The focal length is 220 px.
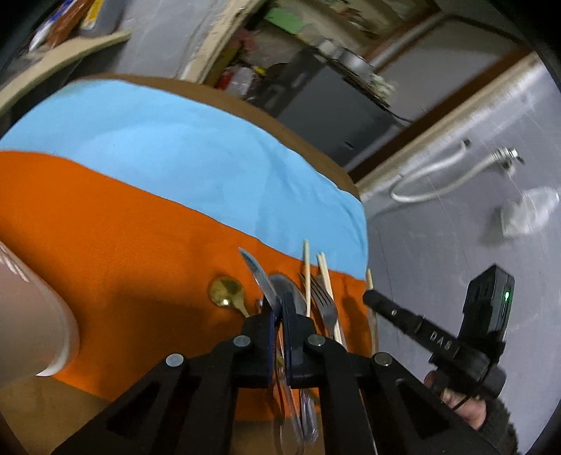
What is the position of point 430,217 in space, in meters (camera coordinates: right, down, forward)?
(0.538, -0.094, 0.618)

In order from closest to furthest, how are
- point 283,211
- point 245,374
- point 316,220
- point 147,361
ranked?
point 245,374 < point 147,361 < point 283,211 < point 316,220

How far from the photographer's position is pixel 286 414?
0.133 metres

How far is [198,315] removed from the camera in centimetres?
13.4

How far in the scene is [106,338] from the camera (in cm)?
9.0

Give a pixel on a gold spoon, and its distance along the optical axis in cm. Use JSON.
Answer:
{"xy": [226, 292], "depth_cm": 15.3}

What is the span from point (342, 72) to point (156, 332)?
1.090 metres

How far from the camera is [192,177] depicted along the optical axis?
17.0cm

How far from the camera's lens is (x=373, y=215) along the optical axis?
2.789ft

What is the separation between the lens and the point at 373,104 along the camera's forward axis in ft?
2.527

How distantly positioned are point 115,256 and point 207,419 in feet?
0.393

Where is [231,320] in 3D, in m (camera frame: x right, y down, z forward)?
(-0.033, 0.056, 0.148)

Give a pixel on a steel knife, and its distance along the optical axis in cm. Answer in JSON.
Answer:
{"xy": [257, 273], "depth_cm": 12.0}

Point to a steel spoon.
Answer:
(298,295)

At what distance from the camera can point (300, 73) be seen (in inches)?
30.15

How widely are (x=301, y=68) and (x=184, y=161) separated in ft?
3.266

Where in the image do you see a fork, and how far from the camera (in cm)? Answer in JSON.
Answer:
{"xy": [324, 298], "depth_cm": 20.6}

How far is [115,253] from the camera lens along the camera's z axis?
0.368 ft

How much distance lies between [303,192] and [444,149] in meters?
0.675

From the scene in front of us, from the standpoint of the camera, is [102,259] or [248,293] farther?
[248,293]

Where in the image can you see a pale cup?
(38,329)

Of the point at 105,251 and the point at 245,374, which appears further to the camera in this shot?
the point at 105,251

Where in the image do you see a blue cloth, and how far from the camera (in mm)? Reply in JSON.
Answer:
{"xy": [175, 147], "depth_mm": 166}
